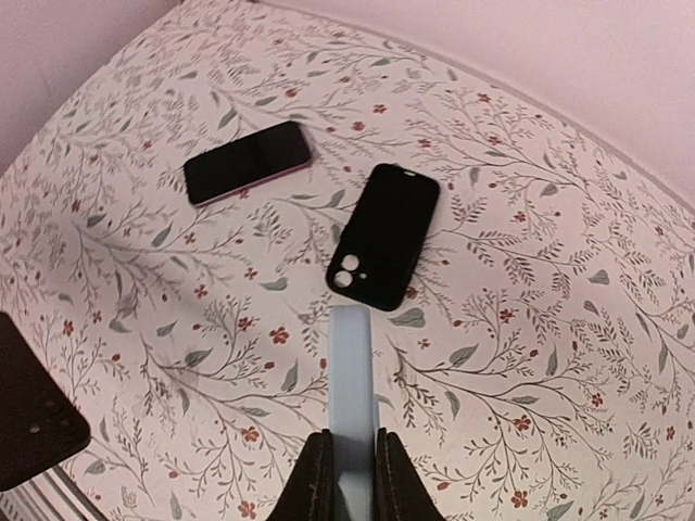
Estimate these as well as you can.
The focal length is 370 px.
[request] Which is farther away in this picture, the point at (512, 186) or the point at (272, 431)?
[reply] point at (512, 186)
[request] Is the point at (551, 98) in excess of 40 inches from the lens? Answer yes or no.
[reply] No.
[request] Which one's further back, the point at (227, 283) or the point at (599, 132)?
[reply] point at (599, 132)
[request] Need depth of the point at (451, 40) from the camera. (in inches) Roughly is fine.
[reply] 18
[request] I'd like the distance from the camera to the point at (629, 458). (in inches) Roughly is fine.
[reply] 11
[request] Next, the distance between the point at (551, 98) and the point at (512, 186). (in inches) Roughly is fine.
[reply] 7
